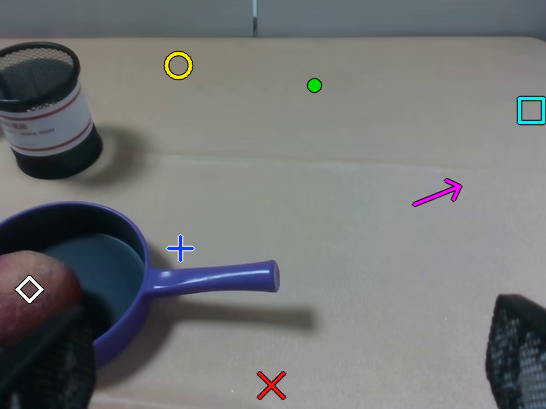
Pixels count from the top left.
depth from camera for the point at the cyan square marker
58.9 centimeters
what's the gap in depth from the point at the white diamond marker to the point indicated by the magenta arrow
15.2 centimeters
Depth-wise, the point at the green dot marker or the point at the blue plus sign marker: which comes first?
the point at the blue plus sign marker
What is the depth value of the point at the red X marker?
37.8 centimeters
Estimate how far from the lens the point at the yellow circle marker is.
62.5 centimeters
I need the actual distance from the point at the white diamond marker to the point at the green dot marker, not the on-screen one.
38.4 centimeters
